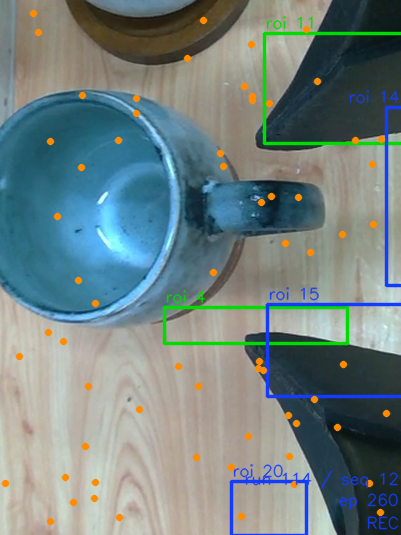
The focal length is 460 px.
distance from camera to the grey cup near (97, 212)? Roughly 23.2 cm from the viewpoint.
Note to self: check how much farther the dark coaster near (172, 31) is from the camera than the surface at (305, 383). Around 12.5 cm deeper.
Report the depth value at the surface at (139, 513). It's about 26.1 cm away.
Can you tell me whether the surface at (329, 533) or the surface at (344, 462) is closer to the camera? The surface at (344, 462).
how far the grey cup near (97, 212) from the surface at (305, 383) Just about 16.0 cm.
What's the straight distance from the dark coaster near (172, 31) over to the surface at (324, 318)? approx 16.4 cm
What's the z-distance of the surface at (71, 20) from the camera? The depth is 25.2 cm.
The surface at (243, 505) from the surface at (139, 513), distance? Around 6.0 cm.
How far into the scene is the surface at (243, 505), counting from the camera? Somewhere near 24.5 cm.
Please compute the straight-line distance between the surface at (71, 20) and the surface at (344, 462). 26.6 cm or so.
